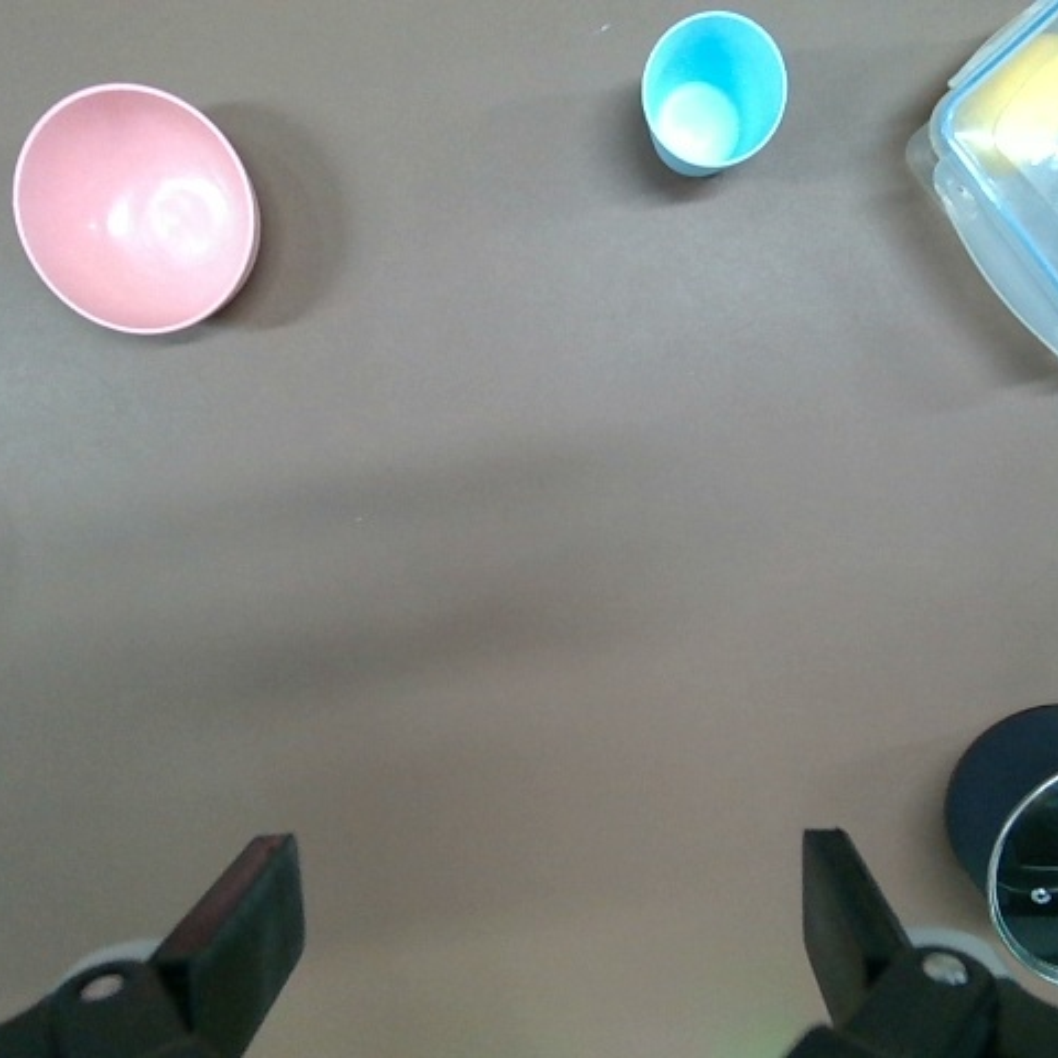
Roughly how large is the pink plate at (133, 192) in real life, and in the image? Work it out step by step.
Actual size ≈ 13.6 cm
Edges: (32, 259), (237, 157)
Size in pixels = √((237 − 32)² + (259 − 157)²) = 229 px
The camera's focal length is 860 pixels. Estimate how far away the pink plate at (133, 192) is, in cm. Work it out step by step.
Depth = focal length × actual size / size in pixels = 860 × 13.6 / 229 = 51.1 cm
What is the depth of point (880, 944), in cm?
11.3
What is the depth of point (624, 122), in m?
0.526
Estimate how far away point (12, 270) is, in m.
0.541
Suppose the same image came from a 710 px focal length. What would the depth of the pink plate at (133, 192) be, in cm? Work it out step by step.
Depth = focal length × actual size / size in pixels = 710 × 13.6 / 229 = 42.2 cm
